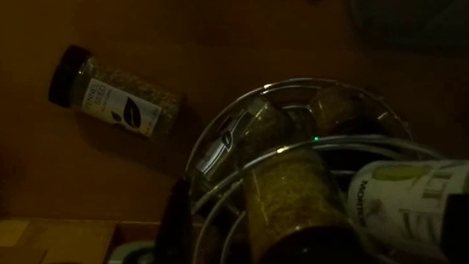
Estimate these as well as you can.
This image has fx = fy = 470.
Which side is the circular spice rack at (289, 92) on compared to the spice bottle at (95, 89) in the image, right or left?
1: left
2: right
-> 2: right
Assess: is the spice bottle too wide for a finger spread of 20 millimetres?
1: No
2: Yes
-> 2: Yes
